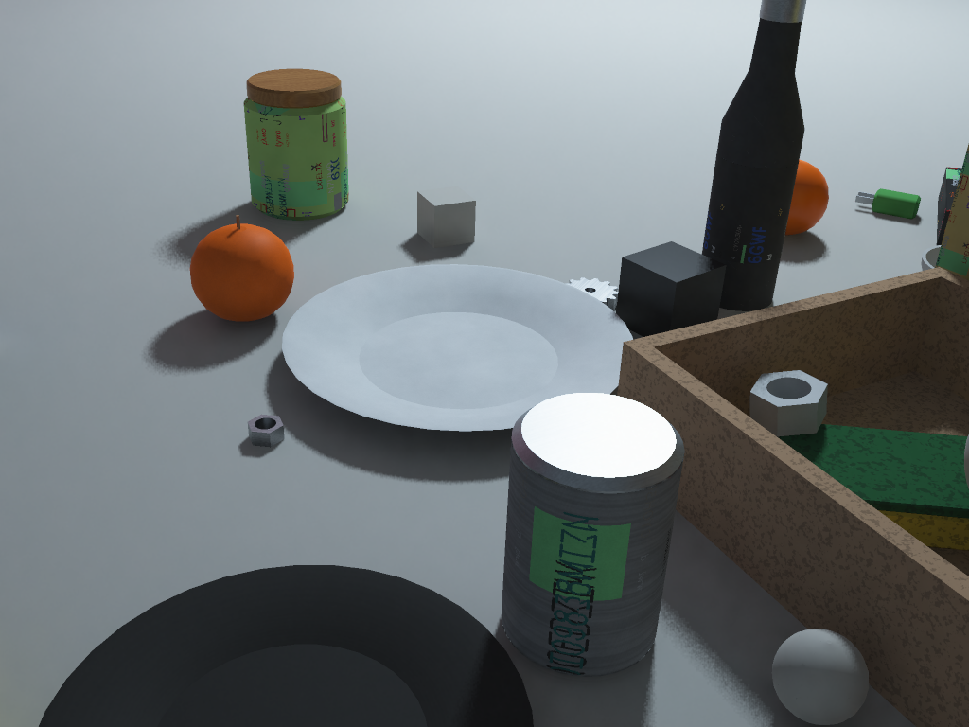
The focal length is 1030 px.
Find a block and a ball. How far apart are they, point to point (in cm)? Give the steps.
Block: pixel (668, 289), depth ≈ 72.4 cm
Ball: pixel (820, 677), depth ≈ 42.6 cm
Offset across the image ≈ 18.2 cm
Depth offset = 72.4 - 42.6 = 29.8 cm
Straight-line distance = √(offset across the image² + depth offset²) = √(18.2² + 29.8²) = 34.9 cm
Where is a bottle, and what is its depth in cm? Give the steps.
Position in the image: (758, 163)
Opposite edges: (717, 147), (798, 159)
Span in pixels = √((798 - 717)² + (159 - 147)²) = 82 px
True span ≈ 5.9 cm
Depth = focal length · true span / span in pixels = 1030 · 5.9 / 82 = 74.1 cm
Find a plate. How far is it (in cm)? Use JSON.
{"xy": [453, 345], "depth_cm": 72.9}
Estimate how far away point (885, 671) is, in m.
0.458
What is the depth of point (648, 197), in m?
1.018
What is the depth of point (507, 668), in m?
0.450
